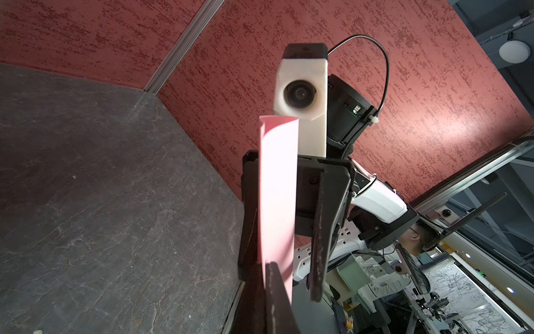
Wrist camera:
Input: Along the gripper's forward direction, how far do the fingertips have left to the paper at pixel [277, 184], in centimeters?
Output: about 0.9cm
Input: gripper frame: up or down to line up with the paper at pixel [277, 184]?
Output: up
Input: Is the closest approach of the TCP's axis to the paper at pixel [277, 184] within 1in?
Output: no
